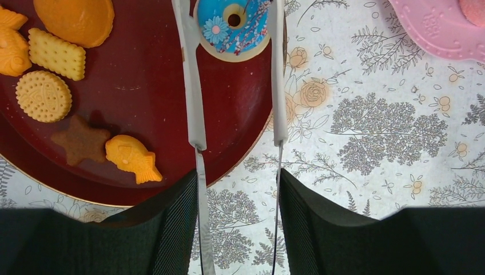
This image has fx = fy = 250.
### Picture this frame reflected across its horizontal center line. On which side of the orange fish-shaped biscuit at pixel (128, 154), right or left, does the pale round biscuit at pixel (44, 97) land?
left

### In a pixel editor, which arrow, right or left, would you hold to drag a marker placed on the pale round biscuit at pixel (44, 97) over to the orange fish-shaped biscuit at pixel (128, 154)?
right

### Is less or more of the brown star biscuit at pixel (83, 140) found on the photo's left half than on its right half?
more

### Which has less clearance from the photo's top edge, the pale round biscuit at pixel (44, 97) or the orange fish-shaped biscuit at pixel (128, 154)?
the pale round biscuit

